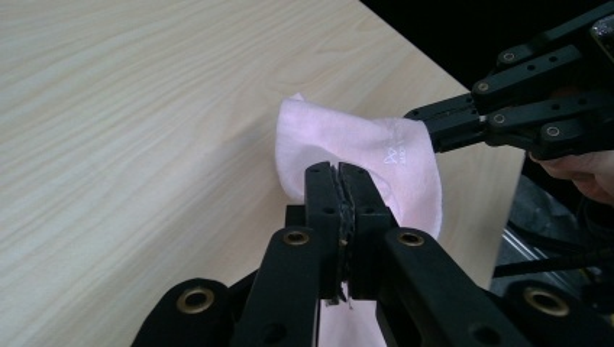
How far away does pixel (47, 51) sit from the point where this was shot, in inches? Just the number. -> 8.8
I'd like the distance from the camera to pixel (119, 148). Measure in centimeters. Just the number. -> 20.9
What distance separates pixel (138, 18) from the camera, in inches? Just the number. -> 10.6
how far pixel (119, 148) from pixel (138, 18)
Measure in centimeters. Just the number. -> 13.3
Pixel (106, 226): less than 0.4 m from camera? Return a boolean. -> true
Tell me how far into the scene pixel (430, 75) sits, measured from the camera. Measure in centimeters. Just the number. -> 39.3
